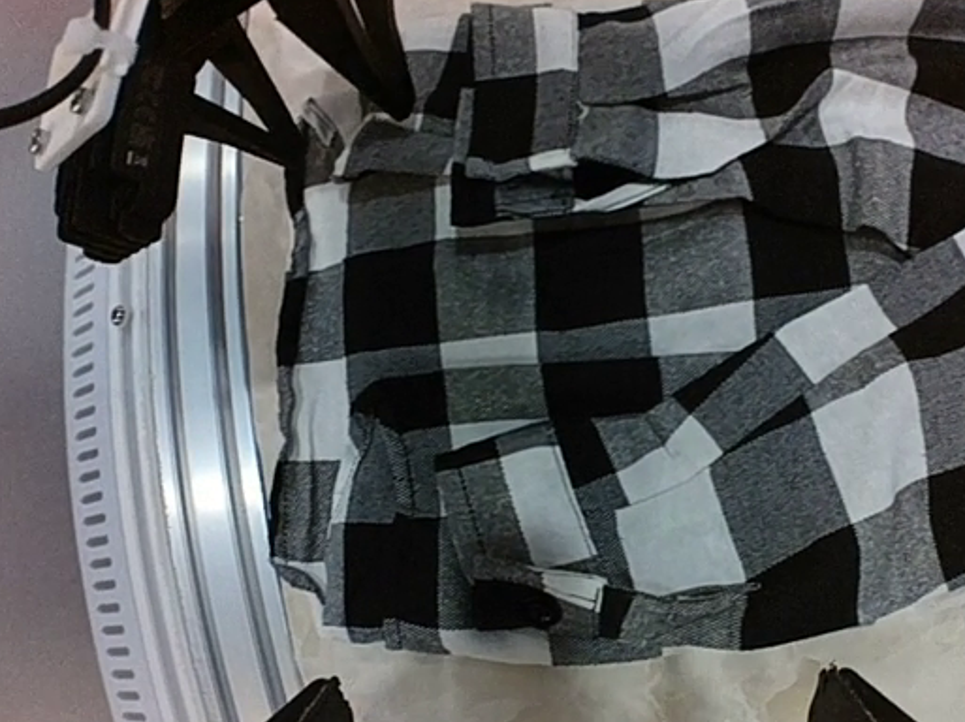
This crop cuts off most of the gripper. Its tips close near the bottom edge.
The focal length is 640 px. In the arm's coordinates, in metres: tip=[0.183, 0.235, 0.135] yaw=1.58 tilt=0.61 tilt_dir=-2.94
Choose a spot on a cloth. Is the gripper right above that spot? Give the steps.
Cloth: pixel (732, 322)
Spot straight below the gripper: (622, 614)
Gap right in the picture ≈ 0.040 m
Gap up in the picture ≈ 0.094 m
Picture right, in the arm's axes = (cos(yaw), sin(yaw)) = (cos(1.58), sin(1.58)) = (-0.009, 1.000)
Picture up, in the arm's axes = (-sin(yaw), cos(yaw)) = (-1.000, -0.009)
Move = gap right × picture right + gap up × picture up = 0.040 × (-0.009, 1.000) + 0.094 × (-1.000, -0.009) = (-0.094, 0.039) m
Goal = tip + move = (0.183, 0.235) + (-0.094, 0.039) = (0.089, 0.274) m
Length of the move = √((-0.094)² + 0.039²) = 0.102 m
Lined up (within 0.02 m)? 0.102 ≥ 0.02, so no
